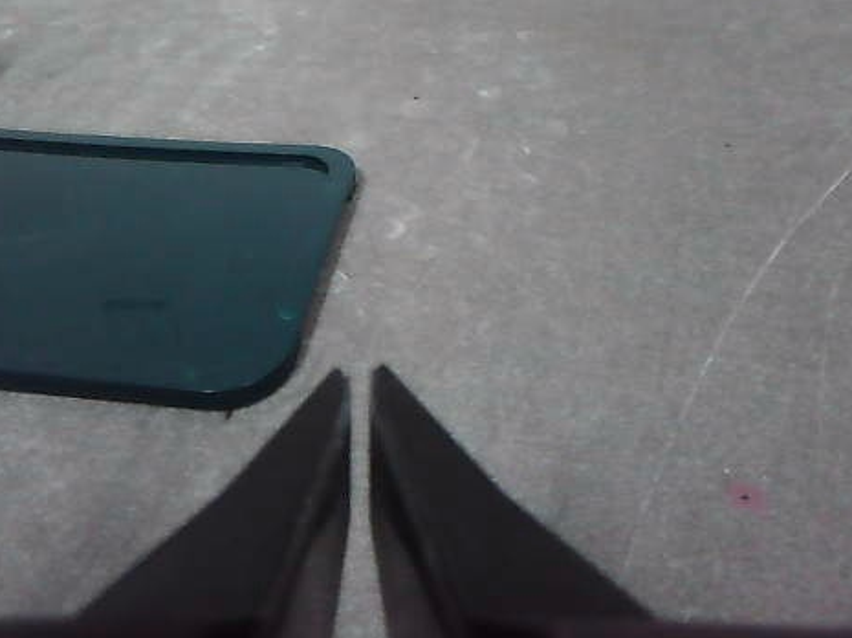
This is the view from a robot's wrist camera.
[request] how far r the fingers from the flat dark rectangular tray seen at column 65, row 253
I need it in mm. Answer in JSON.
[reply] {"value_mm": 253}
